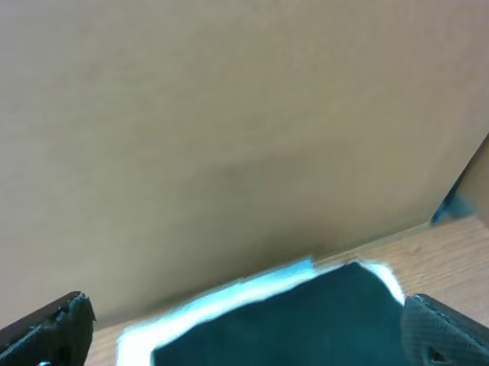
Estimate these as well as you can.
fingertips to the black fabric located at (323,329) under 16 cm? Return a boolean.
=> false
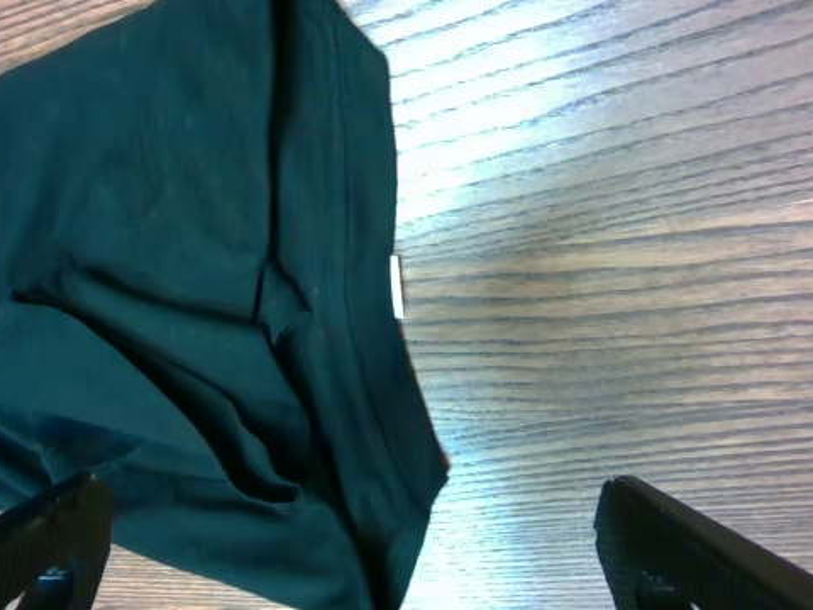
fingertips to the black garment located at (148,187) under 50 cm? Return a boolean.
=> true
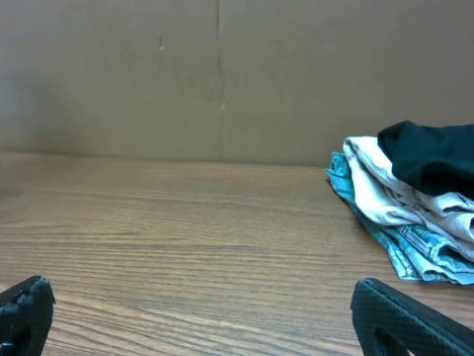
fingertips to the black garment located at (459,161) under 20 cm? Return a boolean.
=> false
